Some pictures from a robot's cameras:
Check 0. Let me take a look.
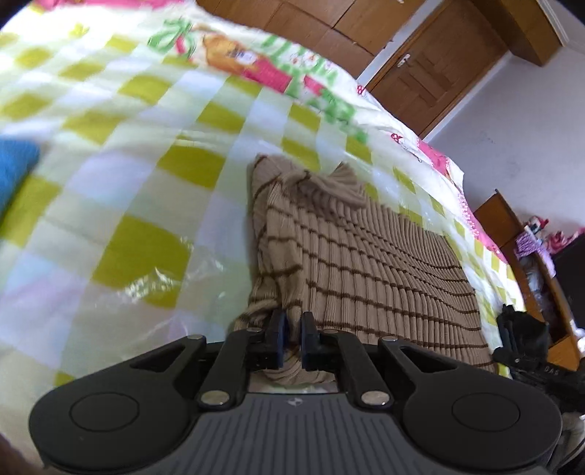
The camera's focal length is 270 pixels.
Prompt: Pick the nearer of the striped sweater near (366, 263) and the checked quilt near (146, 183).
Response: the checked quilt

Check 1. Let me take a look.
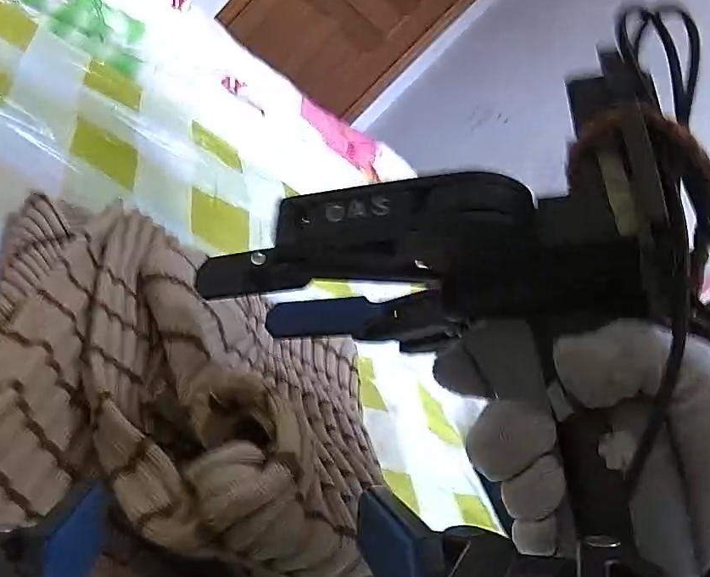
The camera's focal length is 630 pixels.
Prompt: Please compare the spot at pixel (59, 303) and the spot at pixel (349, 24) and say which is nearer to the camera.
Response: the spot at pixel (59, 303)

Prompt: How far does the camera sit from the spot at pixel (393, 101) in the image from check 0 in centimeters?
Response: 236.4 cm

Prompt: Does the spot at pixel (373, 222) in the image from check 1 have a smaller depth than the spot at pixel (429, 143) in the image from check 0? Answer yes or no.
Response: yes

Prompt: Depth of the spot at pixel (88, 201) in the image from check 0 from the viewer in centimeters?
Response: 14.4 cm

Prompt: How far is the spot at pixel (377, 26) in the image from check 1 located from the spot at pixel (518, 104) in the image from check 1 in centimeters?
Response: 81.7 cm

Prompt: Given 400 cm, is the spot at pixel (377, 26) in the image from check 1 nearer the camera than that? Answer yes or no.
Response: yes

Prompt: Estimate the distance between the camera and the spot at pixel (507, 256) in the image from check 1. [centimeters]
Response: 19.9 cm

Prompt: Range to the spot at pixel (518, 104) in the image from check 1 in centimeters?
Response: 262.9 cm

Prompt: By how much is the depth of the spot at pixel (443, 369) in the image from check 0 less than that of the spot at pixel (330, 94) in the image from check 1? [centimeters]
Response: 302.8 cm

